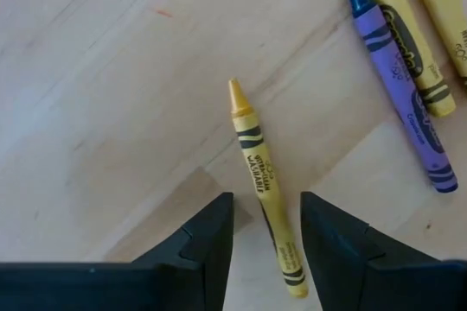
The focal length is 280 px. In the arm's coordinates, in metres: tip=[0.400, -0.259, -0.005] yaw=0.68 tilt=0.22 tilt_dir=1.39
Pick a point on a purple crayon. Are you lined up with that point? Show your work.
Purple crayon: at (371, 22)
Spot straight below the gripper: (268, 206)
Offset right in the picture ≈ 0.031 m
Offset up in the picture ≈ 0.066 m
Picture right, in the arm's axes = (cos(yaw), sin(yaw)) = (cos(0.68), sin(0.68)) = (0.778, 0.629)
Picture up, in the arm's axes = (-sin(yaw), cos(yaw)) = (-0.629, 0.778)
Move = offset right × picture right + offset up × picture up = 0.031 × (0.778, 0.629) + 0.066 × (-0.629, 0.778) = (-0.017, 0.071) m
New position = tip + move = (0.400, -0.259) + (-0.017, 0.071) = (0.383, -0.188) m
Length of the move = √((-0.017)² + 0.071²) = 0.073 m
Lined up (within 0.02 m)? 0.073 ≥ 0.02, so no
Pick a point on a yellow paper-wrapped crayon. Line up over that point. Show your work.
Yellow paper-wrapped crayon: at (438, 99)
Spot straight below the gripper: (268, 206)
Offset right in the picture ≈ 0.062 m
Offset up in the picture ≈ 0.041 m
Picture right, in the arm's axes = (cos(yaw), sin(yaw)) = (cos(0.68), sin(0.68)) = (0.778, 0.629)
Picture up, in the arm's axes = (-sin(yaw), cos(yaw)) = (-0.629, 0.778)
Move = offset right × picture right + offset up × picture up = 0.062 × (0.778, 0.629) + 0.041 × (-0.629, 0.778) = (0.022, 0.071) m
New position = tip + move = (0.400, -0.259) + (0.022, 0.071) = (0.422, -0.188) m
Length of the move = √(0.022² + 0.071²) = 0.074 m
Lined up already (within 0.02 m)? 0.074 ≥ 0.02, so no
